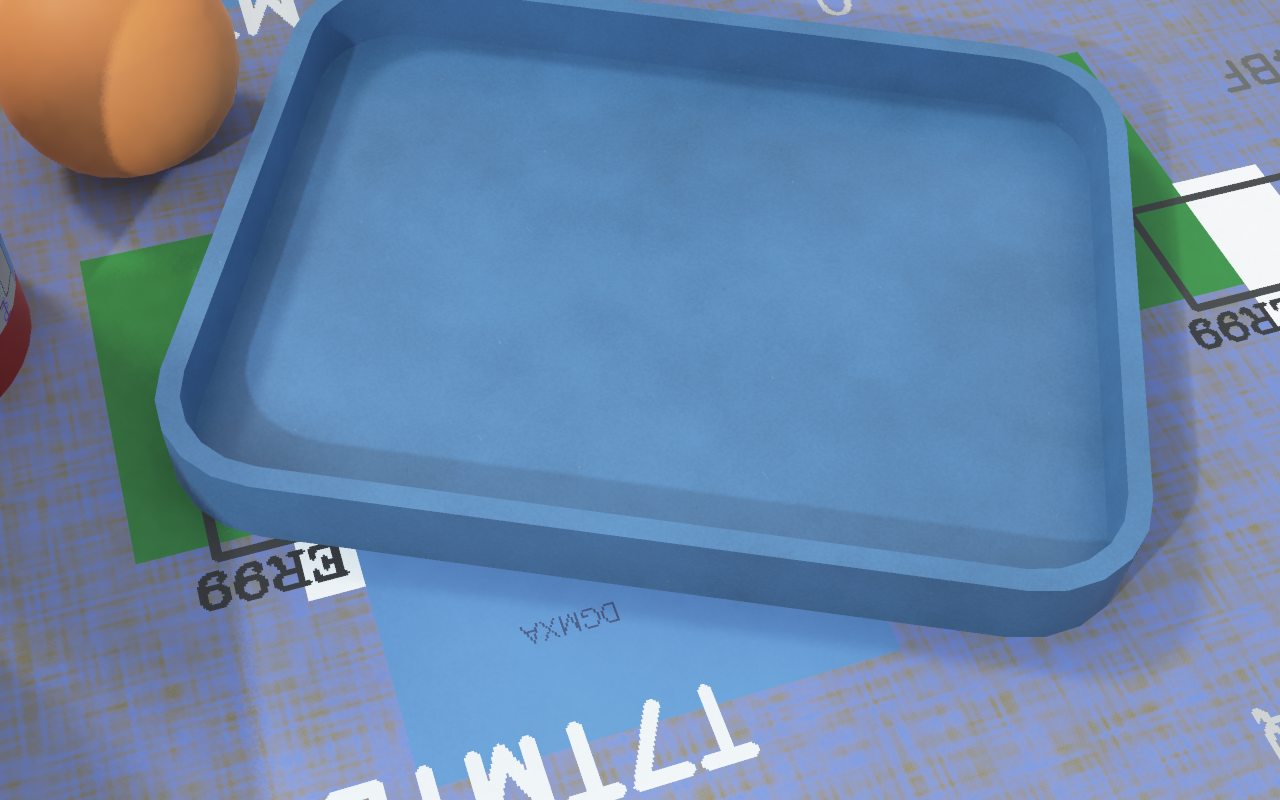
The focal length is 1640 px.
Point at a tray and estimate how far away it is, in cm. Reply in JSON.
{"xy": [679, 311], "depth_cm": 40.3}
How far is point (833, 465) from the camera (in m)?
0.38
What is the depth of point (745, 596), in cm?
35.6
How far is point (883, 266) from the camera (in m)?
0.41
